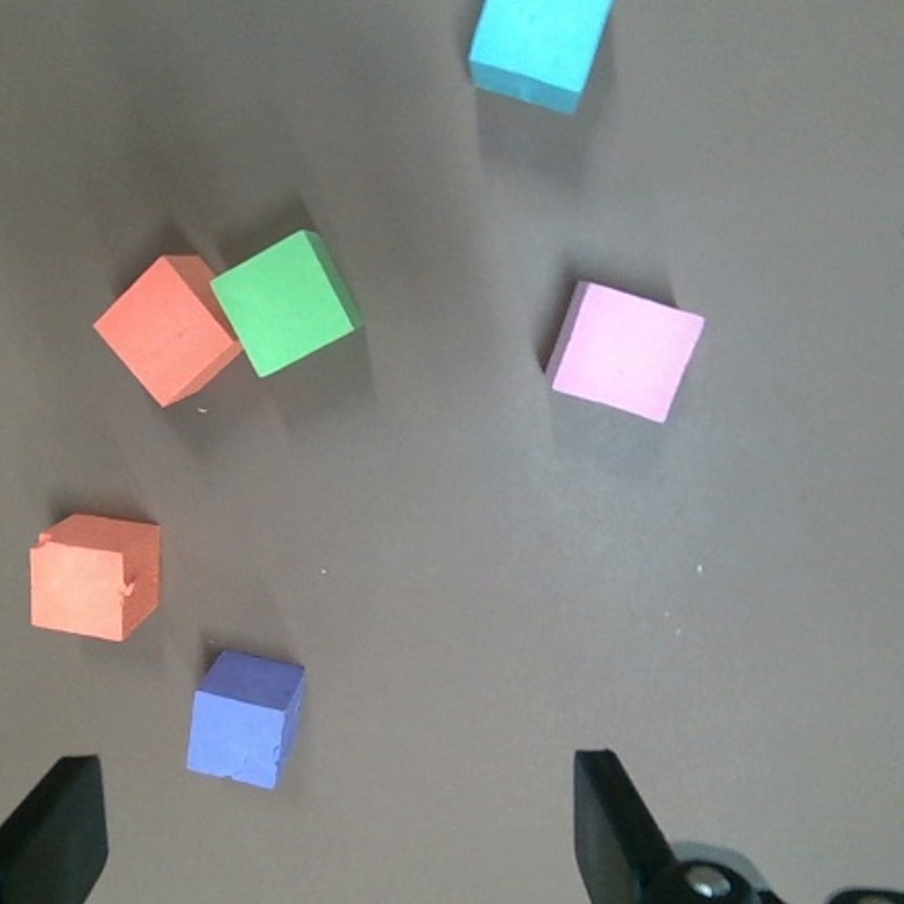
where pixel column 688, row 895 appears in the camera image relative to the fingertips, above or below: below
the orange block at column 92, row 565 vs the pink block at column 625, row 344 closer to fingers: pink block
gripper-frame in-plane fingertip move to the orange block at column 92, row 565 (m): left: 0.170 / down: 0.036
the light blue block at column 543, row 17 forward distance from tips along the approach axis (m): 0.252
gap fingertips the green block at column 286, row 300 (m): 0.314
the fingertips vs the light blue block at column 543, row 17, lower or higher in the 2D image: lower
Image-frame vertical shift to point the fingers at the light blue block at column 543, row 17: up
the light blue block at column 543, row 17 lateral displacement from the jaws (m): right: 0.086
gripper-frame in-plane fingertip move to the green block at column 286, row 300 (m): left: 0.045 / up: 0.119
